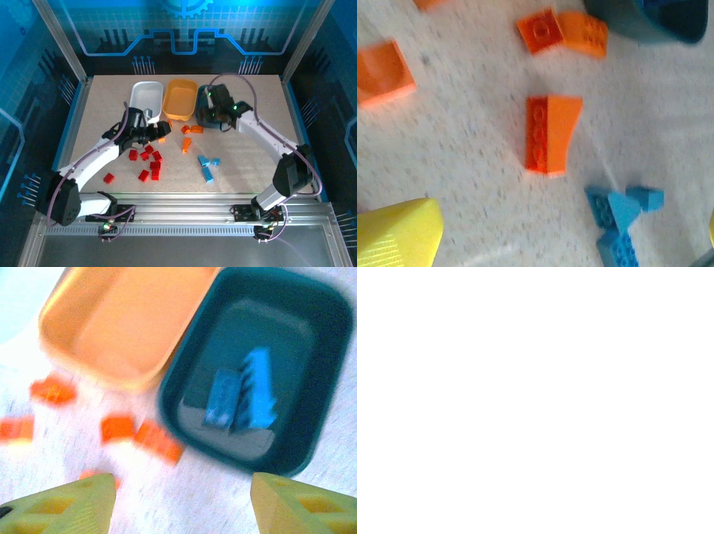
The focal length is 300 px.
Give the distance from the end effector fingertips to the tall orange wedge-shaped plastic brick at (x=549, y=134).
about 5.6 inches

